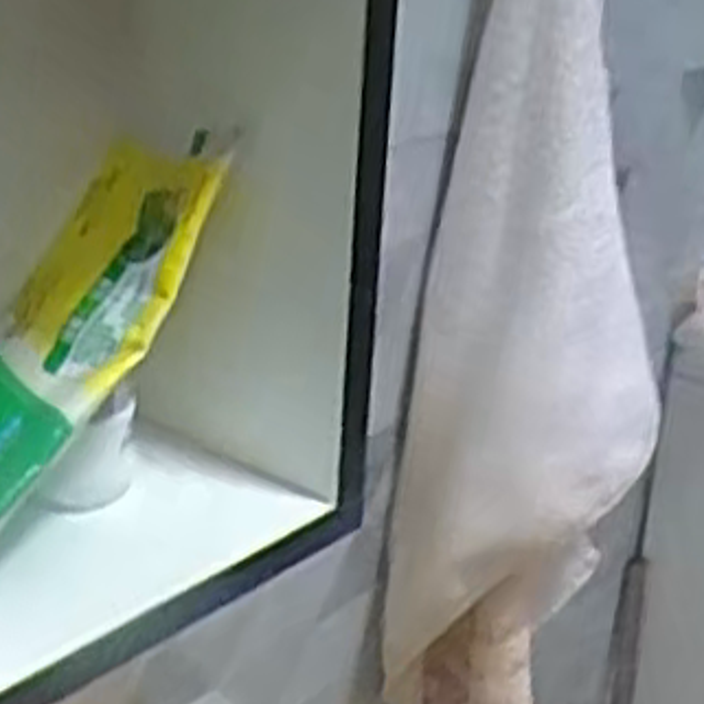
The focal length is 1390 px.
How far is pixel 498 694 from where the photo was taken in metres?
0.75

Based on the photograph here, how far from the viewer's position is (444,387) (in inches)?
26.93

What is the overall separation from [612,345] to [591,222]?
0.216 feet

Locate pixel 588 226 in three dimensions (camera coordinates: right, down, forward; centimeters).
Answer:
(11.3, -5.9, 67.0)

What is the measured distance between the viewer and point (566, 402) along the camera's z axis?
2.262 ft

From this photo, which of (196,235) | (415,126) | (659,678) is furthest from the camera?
(659,678)

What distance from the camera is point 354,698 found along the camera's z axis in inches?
31.47

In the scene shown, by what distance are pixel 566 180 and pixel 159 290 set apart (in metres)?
0.26

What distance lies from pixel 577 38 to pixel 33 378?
0.32 meters

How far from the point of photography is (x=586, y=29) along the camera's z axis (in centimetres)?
65.2

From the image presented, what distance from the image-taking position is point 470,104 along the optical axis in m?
0.65

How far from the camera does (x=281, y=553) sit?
49.2cm

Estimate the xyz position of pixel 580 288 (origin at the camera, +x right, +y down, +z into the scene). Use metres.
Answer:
(0.111, -0.031, 0.681)

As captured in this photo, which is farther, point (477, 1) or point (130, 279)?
point (477, 1)

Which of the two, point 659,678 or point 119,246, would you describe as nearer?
point 119,246

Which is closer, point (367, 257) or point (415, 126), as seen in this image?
point (367, 257)

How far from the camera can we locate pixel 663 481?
1.00m

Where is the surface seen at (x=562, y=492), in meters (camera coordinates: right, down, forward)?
(0.105, 0.070, 0.689)

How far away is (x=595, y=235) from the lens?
67.1 centimetres

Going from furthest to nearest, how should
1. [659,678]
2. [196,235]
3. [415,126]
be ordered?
[659,678], [415,126], [196,235]

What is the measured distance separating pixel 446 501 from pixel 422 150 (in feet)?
0.56

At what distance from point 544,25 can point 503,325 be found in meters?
0.14

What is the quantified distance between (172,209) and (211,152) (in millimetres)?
24
